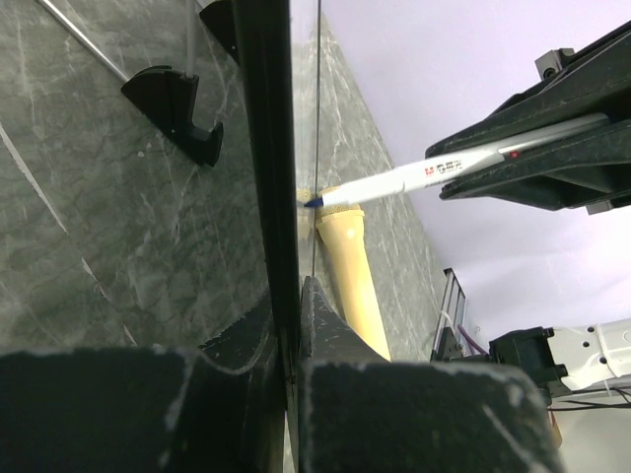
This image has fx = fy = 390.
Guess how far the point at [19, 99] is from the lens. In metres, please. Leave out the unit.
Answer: 0.192
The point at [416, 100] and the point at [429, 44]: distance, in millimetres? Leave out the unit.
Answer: 92
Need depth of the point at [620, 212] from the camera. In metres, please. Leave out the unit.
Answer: 0.643
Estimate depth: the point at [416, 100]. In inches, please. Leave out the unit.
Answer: 27.6
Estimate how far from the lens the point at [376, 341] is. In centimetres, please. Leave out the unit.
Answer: 35.5
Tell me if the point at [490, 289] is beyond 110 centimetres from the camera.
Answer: No.
